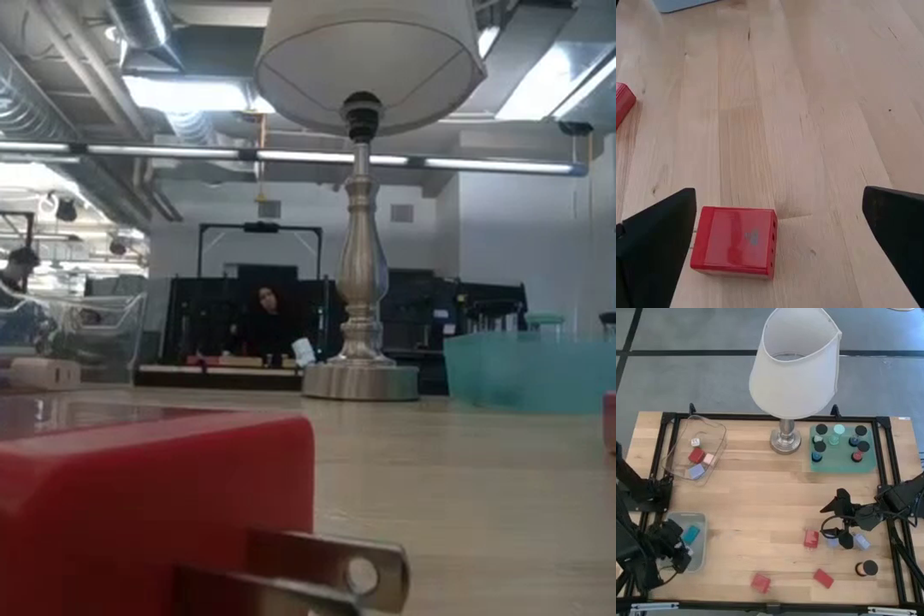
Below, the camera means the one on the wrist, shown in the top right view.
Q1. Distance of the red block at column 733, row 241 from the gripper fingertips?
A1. About 97 mm from the red block at column 733, row 241.

